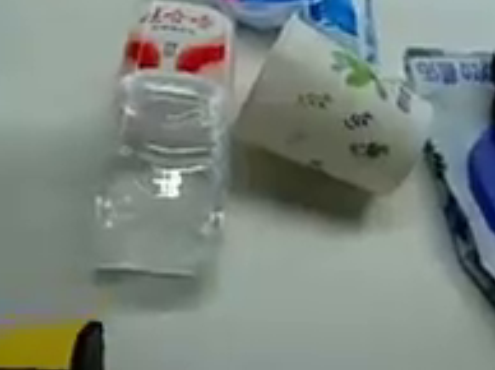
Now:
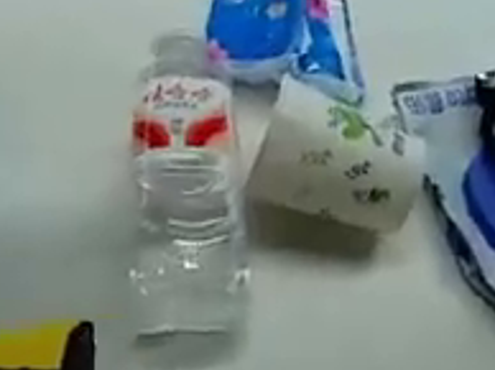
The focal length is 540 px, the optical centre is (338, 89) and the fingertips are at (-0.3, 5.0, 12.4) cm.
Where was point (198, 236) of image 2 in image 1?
[175, 164]
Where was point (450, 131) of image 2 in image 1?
[460, 102]
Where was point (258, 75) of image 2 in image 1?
[266, 20]
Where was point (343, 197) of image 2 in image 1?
[338, 149]
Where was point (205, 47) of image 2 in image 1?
out of view
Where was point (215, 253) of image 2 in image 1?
[191, 186]
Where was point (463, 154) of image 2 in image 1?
[471, 128]
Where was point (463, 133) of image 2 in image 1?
[473, 107]
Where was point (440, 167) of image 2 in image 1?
[445, 136]
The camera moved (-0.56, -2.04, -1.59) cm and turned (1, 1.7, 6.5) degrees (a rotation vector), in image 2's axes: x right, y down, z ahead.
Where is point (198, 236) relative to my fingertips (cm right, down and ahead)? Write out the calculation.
In image 1: (175, 164)
Lens distortion: too large to triangulate
Depth ≈ 22.7 cm
Right of the camera ≈ -6.2 cm
Down from the camera ≈ 6.5 cm
Offset = (right, down, depth) − fingertips = (-6.2, 6.5, 22.7) − (-0.3, 5.0, 12.4) = (-5.9, 1.5, 10.3) cm
Between the fingers? no
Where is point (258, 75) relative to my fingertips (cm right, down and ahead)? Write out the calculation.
In image 1: (266, 20)
Lens distortion: small
Corrected for the turn = (266, 20) rotated by (-1, -1.7, -6.5) degrees = (243, 39)
Disparity in y = 39 − 75 = -36 px
Pixels from centre = 39 − 89 = -50 px
Depth = (focal length × move down − pixels from centre × move ahead) ÷ disparity = (540 × (-2.04) − (-50) × (-1.59)) ÷ (-36) = (-1101.6 − 79.5) ÷ (-36) = -1181.1 ÷ (-36) = 32.8 cm
Right of the camera = (x − centre x) × depth ÷ focal length = (258 − 338) × 32.8 ÷ 540 = -4.9 cm
Down from the camera = (y − centre y) × depth ÷ focal length = (75 − 89) × 32.8 ÷ 540 = -0.9 cm
Offset = (right, down, depth) − fingertips = (-4.9, -0.9, 32.8) − (-0.3, 5.0, 12.4) = (-4.6, -5.9, 20.4) cm
Between the fingers? no
